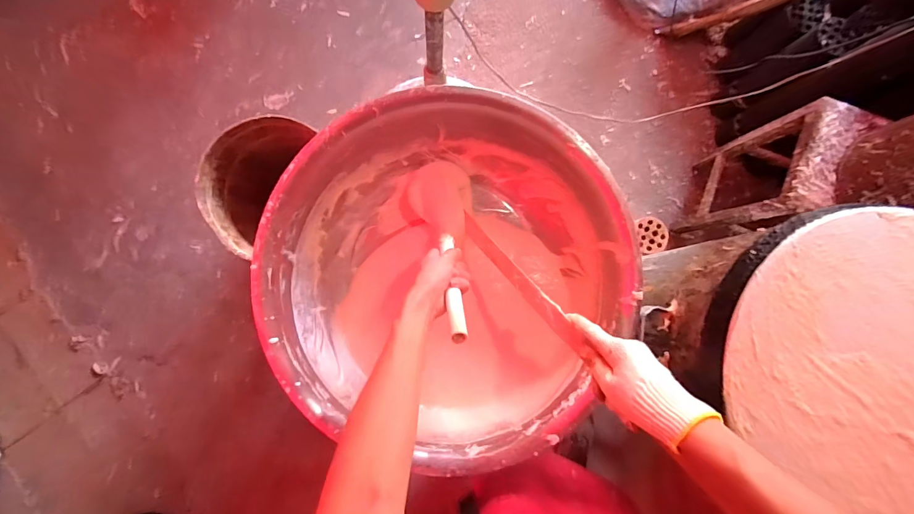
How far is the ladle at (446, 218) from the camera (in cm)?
55.9
